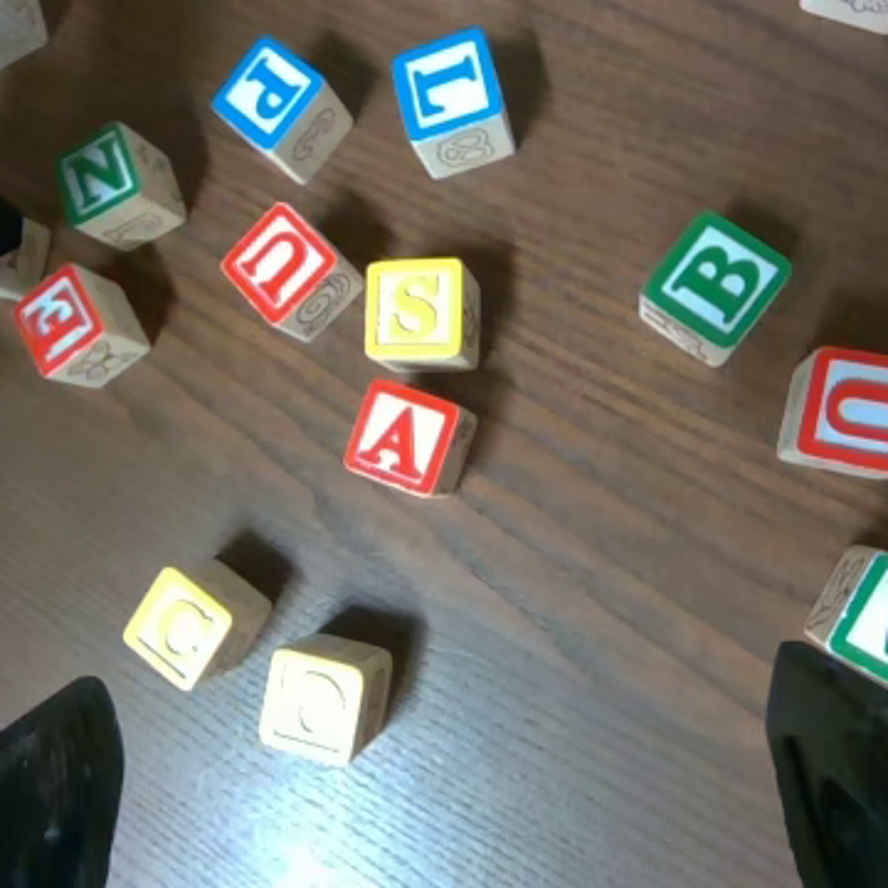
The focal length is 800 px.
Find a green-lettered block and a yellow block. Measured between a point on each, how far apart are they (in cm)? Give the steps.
Green-lettered block: at (716, 282), depth ≈ 22.0 cm
Yellow block: at (326, 689), depth ≈ 23.9 cm
Offset across the image ≈ 16.1 cm
Depth offset = 23.9 - 22.0 = 1.9 cm
Straight-line distance = sqrt(offset across the image^2 + depth offset^2) = sqrt(16.1^2 + 1.9^2) = 16.2 cm
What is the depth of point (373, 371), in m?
0.275
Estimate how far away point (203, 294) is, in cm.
29.4
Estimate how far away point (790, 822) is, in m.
0.092
